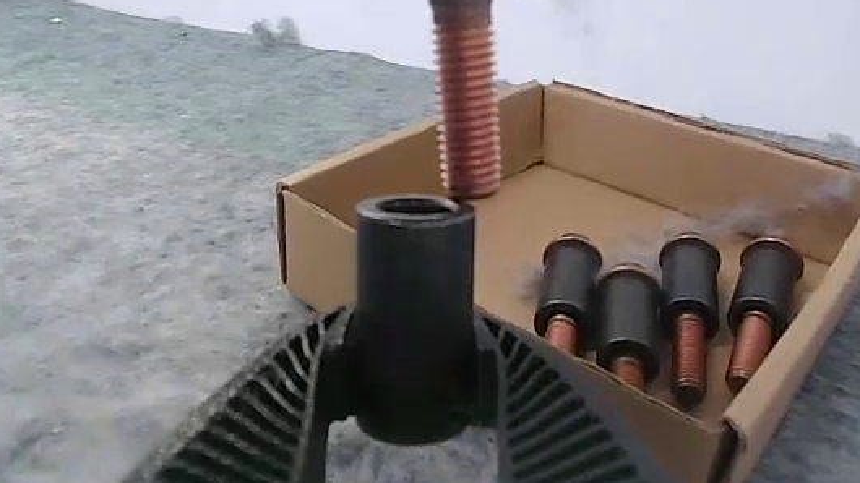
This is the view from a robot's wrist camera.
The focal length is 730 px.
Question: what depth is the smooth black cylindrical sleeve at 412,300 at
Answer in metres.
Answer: Around 0.108 metres

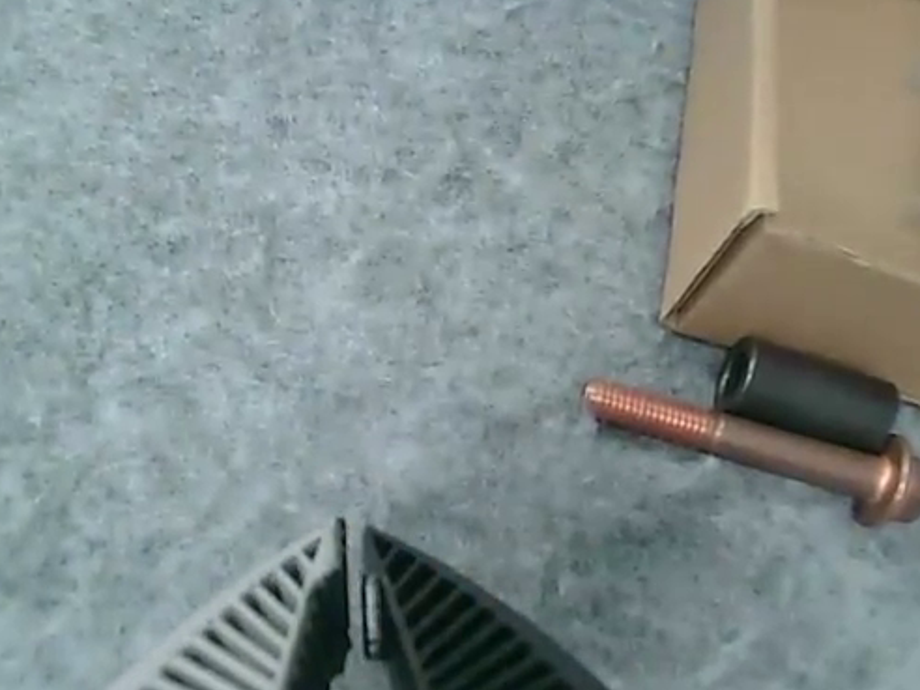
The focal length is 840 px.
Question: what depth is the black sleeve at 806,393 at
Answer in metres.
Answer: Around 0.189 metres

